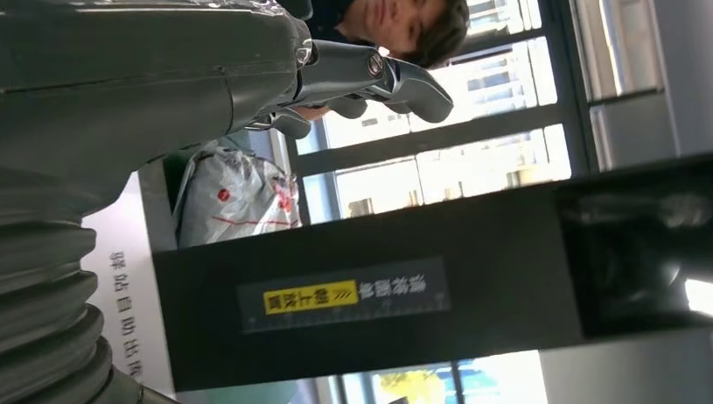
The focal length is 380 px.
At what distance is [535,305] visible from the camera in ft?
0.904

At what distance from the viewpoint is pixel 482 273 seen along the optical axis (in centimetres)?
28.2

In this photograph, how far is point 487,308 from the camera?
0.282m

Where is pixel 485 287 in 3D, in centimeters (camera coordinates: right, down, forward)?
(9.7, 6.3, 28.2)

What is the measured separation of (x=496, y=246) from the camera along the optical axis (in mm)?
281

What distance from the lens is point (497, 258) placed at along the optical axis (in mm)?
281

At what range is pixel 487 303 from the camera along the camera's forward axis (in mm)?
282

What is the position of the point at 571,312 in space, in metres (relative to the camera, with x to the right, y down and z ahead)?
(0.155, 0.080, 0.271)

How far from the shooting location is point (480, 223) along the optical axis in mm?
283

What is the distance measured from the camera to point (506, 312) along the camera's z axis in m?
0.279

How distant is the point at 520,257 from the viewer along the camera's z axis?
10.93 inches
